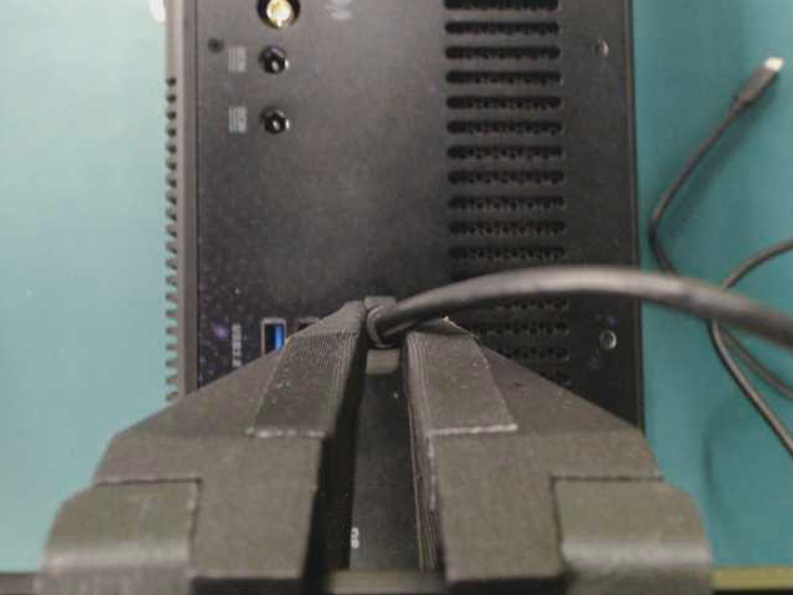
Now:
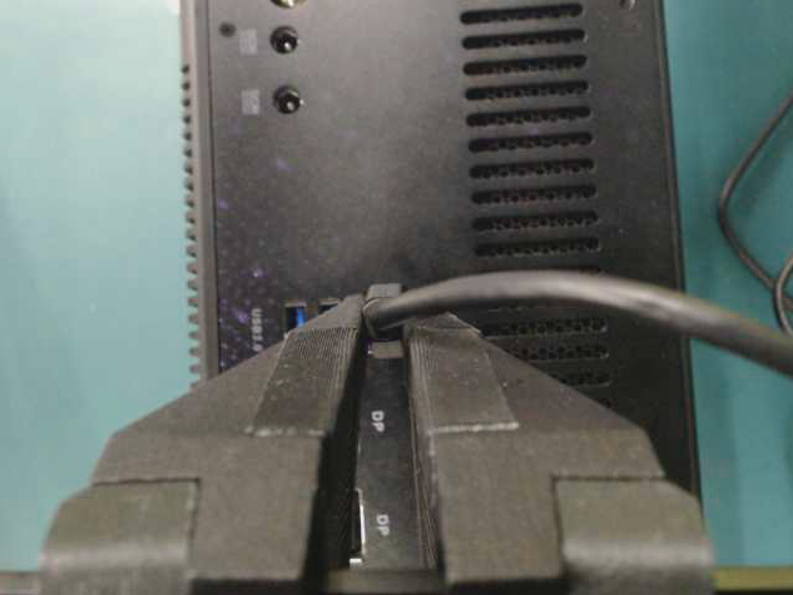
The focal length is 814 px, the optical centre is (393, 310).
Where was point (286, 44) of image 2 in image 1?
[273, 63]
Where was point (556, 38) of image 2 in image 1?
[535, 77]
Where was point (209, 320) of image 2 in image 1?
[190, 332]
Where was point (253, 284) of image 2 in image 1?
[233, 301]
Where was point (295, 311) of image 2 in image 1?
[273, 328]
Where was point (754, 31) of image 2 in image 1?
[690, 63]
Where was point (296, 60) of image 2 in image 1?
[284, 81]
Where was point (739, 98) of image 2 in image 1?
[674, 125]
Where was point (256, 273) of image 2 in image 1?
[237, 290]
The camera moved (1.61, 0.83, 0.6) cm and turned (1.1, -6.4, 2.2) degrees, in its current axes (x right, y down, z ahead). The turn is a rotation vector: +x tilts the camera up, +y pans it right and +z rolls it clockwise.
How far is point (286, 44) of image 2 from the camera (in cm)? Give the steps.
In image 1: (273, 63)
Lens distortion: small
Corrected for the turn = (273, 63) rotated by (-1.1, 6.4, -2.2) degrees = (356, 85)
Disparity in x = 356 - 286 = 70 px
Pixels from centre = 356 - 393 = -37 px
Depth = (focal length · move right - pixels from centre · move ahead) / disparity = (814 · 1.61 - (-37) · 0.6) / 70 = (1310.54 - (-22.2)) / 70 = 1332.74 / 70 = 19.0 cm
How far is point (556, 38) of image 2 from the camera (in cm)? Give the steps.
In image 1: (535, 77)
Lens distortion: small
Corrected for the turn = (535, 77) rotated by (-1.1, 6.4, -2.2) degrees = (621, 81)
Disparity in x = 621 - 556 = 65 px
Pixels from centre = 621 - 393 = 228 px
Depth = (focal length · move right - pixels from centre · move ahead) / disparity = (814 · 1.61 - 228 · 0.6) / 65 = (1310.54 - 136.8) / 65 = 1173.74 / 65 = 18.1 cm
